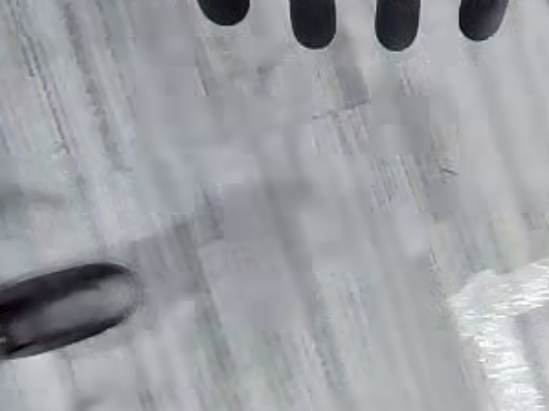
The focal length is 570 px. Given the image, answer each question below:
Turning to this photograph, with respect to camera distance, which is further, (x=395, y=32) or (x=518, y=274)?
(x=518, y=274)

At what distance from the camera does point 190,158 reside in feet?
2.103

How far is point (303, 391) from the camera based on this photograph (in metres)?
0.650

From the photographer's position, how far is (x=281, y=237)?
644mm

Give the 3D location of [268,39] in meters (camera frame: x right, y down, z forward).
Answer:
(-0.006, -0.187, 0.637)

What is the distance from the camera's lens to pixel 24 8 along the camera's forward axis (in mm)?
648

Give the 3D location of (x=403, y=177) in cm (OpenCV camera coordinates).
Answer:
(15.5, -3.3, 67.4)

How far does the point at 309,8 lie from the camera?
0.723ft

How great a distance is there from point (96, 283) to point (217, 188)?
0.151 metres

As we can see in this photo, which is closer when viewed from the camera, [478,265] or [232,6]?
[232,6]

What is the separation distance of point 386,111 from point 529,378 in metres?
0.388

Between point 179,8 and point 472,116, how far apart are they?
379 mm

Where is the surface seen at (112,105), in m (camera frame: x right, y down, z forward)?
(-0.173, -0.111, 0.657)

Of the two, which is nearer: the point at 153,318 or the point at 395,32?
the point at 395,32

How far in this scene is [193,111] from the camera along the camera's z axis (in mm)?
646

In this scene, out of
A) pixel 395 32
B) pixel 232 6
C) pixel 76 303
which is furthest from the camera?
pixel 76 303

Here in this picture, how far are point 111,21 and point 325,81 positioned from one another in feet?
0.807

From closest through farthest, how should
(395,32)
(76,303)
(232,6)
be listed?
(232,6), (395,32), (76,303)

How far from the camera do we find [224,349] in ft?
2.102

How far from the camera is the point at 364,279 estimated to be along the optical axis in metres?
0.664

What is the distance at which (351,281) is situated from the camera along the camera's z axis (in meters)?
0.661

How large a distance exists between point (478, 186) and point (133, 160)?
0.410 m

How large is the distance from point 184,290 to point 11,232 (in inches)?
7.18
